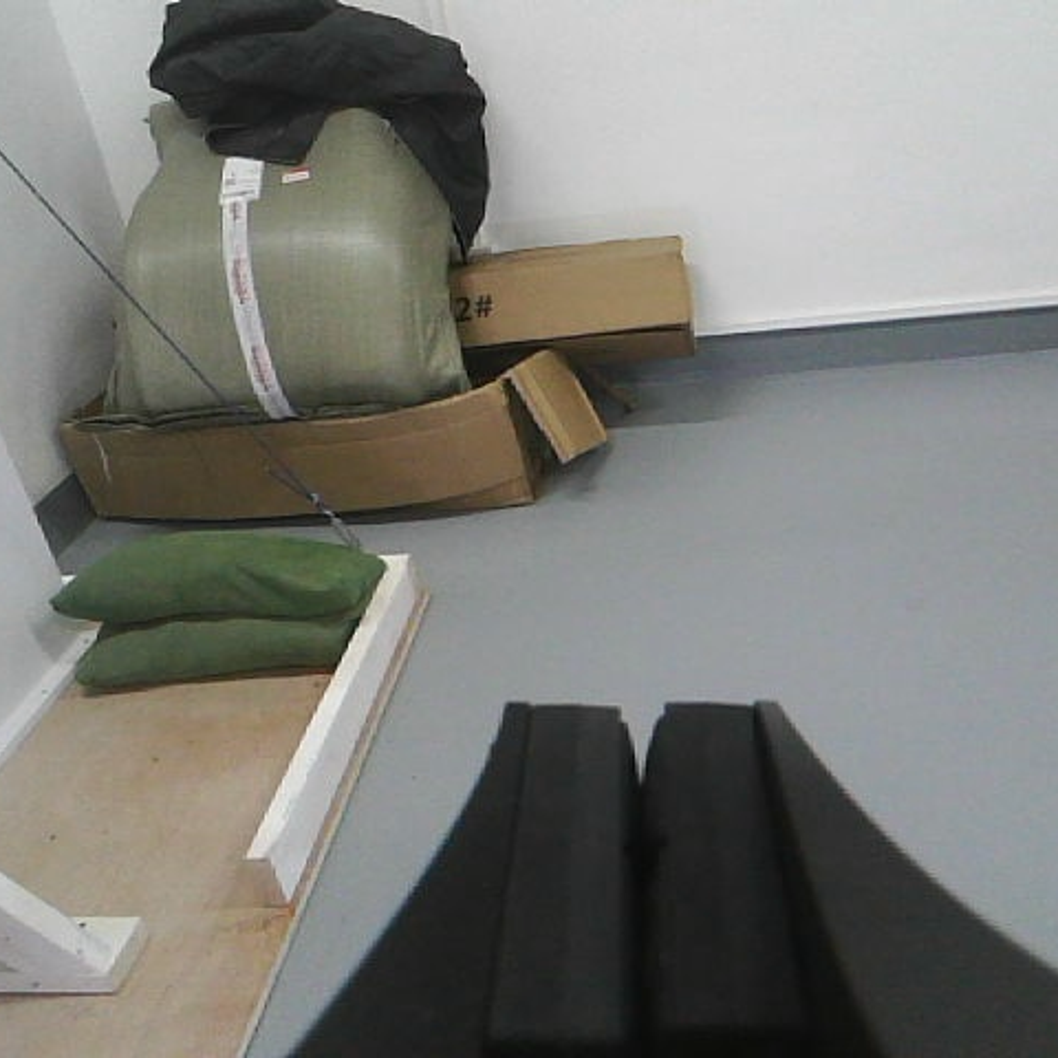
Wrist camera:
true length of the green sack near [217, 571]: 0.46 metres
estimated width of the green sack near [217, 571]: 0.13 metres
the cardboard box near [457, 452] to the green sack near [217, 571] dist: 0.52 metres
